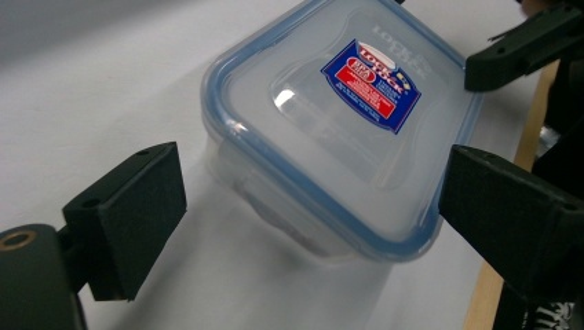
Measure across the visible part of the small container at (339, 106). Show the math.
True span ≈ 12.1 cm
Edge pixels: (267, 220), (425, 27)
Span in the image = √((425 − 267)² + (220 − 27)²) = 249 px
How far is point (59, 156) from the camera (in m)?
0.116
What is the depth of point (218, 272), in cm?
11.7
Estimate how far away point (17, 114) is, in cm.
11.7
